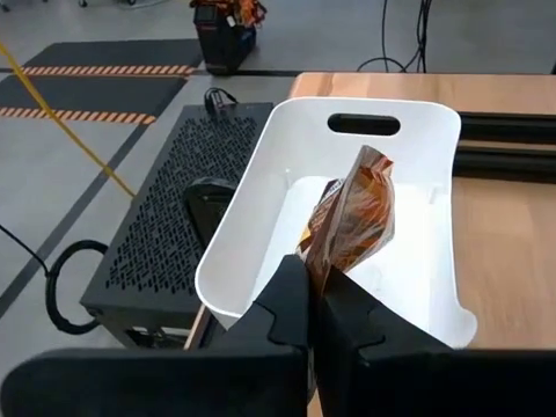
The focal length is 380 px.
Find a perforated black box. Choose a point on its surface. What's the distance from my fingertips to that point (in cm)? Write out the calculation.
Where the fingertips would meet: pixel (303, 278), depth ≈ 11.0 cm
Perforated black box: pixel (140, 293), depth ≈ 62.0 cm
Ahead = object depth - fingertip depth = 62.0 - 11.0 = 51.0 cm
Right of the fingertips ≈ -22.1 cm
Down from the fingertips ≈ 11.5 cm
Straight-line distance = √(ahead² + right² + down²) = √(51.0² + (-22.1)² + 11.5²) = 56.8 cm
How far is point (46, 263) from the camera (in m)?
1.428
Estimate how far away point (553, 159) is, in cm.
30.5
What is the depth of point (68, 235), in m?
1.513
